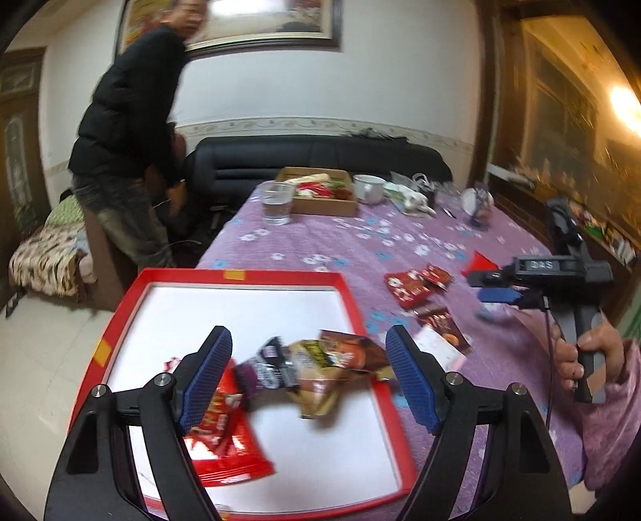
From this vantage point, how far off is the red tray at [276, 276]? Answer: Around 12 inches
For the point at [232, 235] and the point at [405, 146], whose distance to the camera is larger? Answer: The point at [405, 146]
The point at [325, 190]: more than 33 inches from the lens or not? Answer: Nope
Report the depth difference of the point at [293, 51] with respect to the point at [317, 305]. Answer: Around 38 inches
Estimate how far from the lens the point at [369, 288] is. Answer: Around 13 inches
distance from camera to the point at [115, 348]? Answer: Around 7 inches
